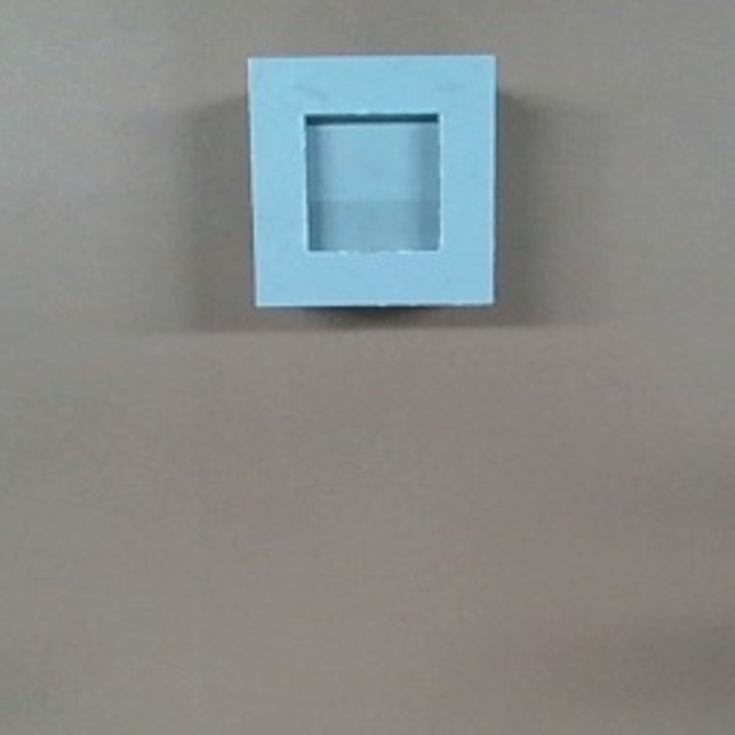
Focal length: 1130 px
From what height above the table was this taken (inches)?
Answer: 20.1
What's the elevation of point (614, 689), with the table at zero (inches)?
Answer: 0.0
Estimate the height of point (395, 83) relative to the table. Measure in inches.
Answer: 3.2
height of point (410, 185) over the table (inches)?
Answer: 2.7
